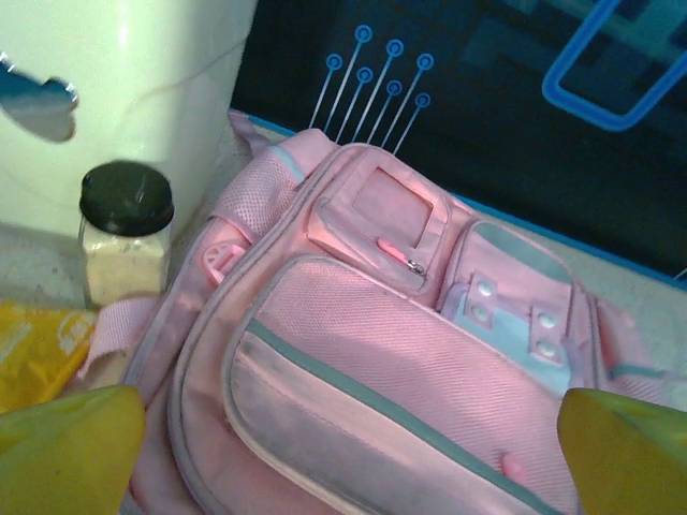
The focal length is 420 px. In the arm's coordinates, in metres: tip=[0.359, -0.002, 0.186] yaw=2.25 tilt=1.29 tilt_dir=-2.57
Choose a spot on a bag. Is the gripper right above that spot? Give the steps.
Bag: pixel (359, 348)
Where the gripper would land: below the picture
Offset right in the picture ~ 0.052 m
Offset up in the picture ~ 0.103 m
Picture right, in the arm's axes = (cos(yaw), sin(yaw)) = (cos(2.25), sin(2.25)) = (-0.628, 0.778)
Picture up, in the arm's axes = (-sin(yaw), cos(yaw)) = (-0.778, -0.628)
Move = offset right * picture right + offset up * picture up = 0.052 * (-0.628, 0.778) + 0.103 * (-0.778, -0.628) = (-0.113, -0.024) m
Target = tip + move = (0.359, -0.002) + (-0.113, -0.024) = (0.246, -0.026) m
Distance to move = sqrt((-0.113)**2 + (-0.024)**2) = 0.116 m
Lined up (within 0.02 m)? 0.116 >= 0.02, so no
